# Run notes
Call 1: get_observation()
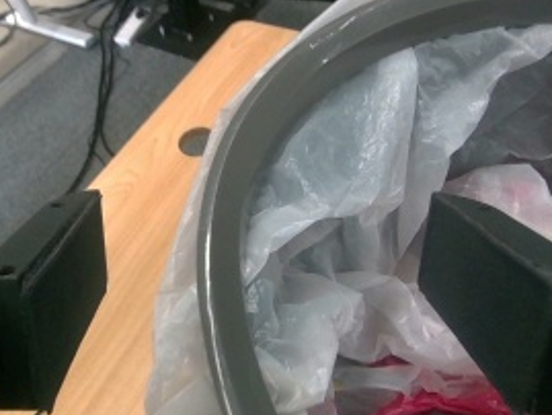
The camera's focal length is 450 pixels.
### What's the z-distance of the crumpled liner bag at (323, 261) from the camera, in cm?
That's 20.7cm.

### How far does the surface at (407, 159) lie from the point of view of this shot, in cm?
It's about 19.6cm away.

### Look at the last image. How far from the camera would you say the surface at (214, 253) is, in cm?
Approximately 12.9cm.

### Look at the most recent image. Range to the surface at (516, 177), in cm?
The depth is 21.2cm.

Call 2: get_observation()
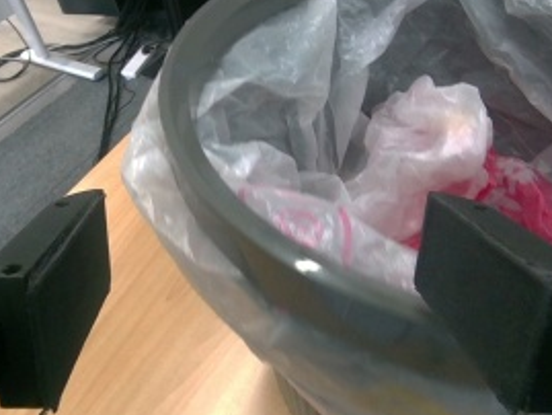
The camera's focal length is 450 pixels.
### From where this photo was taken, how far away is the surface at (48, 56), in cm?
Roughly 188.2cm.

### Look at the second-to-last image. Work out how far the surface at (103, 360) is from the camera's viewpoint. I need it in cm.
Approximately 39.8cm.

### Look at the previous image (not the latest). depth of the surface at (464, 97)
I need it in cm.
20.8cm or so.

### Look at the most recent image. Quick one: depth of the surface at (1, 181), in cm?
Roughly 143.5cm from the viewpoint.

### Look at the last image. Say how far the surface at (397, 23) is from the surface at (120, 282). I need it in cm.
Just about 35.6cm.

